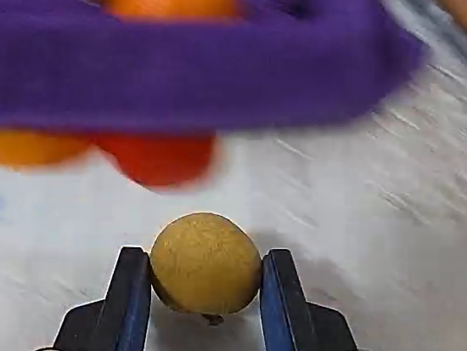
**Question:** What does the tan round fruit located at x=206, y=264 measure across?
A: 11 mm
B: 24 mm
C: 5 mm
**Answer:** B

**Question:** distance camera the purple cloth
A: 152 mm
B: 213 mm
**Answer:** A

